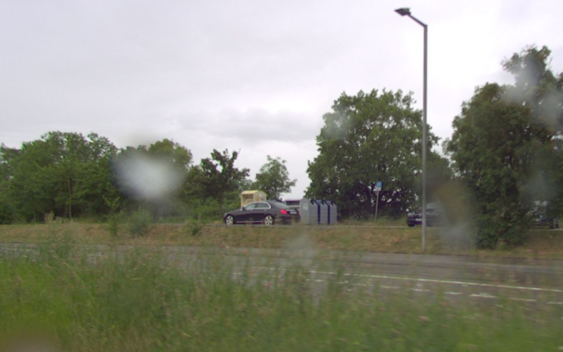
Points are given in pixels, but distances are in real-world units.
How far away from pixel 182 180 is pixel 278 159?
8.14 m

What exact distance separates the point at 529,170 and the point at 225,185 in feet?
76.8

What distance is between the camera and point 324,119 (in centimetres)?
4252

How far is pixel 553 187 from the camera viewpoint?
1631 cm

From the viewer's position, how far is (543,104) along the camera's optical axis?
15.2m

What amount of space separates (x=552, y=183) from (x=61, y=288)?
14.7m

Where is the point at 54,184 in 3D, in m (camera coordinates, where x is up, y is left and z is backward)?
(-0.86, 19.52, -47.81)

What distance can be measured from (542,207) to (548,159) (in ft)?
6.61

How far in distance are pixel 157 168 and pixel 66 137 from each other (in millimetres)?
43641

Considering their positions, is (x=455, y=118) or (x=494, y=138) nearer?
(x=494, y=138)

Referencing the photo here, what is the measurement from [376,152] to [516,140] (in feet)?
60.6

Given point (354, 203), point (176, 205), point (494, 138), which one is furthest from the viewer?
point (176, 205)

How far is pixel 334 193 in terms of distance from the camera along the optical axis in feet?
142

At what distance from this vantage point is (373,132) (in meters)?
35.3

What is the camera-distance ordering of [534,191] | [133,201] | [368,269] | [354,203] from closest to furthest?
[368,269] → [534,191] → [354,203] → [133,201]

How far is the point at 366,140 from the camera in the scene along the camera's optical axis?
38.6 meters

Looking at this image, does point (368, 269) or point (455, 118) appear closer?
point (368, 269)

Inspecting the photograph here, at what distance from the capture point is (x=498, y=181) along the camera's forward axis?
1626 centimetres

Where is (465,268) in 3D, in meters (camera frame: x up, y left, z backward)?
(-0.66, -1.36, -3.62)

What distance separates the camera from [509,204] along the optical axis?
53.6 feet

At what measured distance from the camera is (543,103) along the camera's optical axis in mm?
14990

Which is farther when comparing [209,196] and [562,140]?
[209,196]

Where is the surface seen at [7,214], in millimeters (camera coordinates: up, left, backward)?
(-4016, 27445, -56168)
